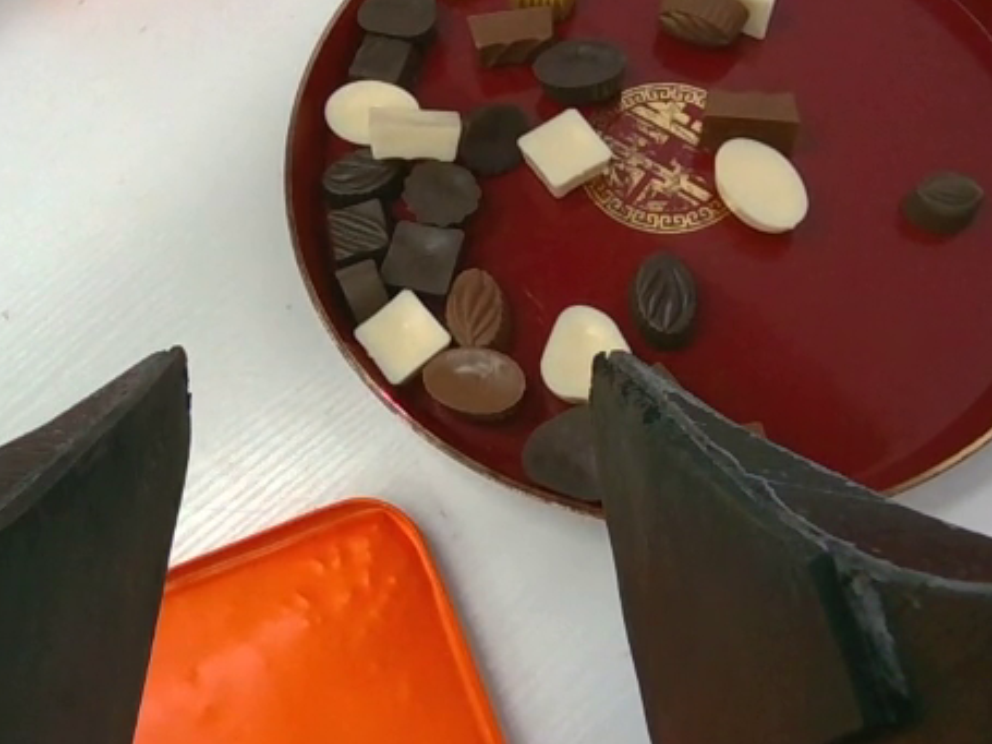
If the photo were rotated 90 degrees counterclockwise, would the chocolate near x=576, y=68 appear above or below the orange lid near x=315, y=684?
above
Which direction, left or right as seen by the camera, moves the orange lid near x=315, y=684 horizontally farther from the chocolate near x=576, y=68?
left
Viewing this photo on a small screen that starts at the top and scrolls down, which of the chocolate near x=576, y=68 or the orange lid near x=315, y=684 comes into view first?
the chocolate
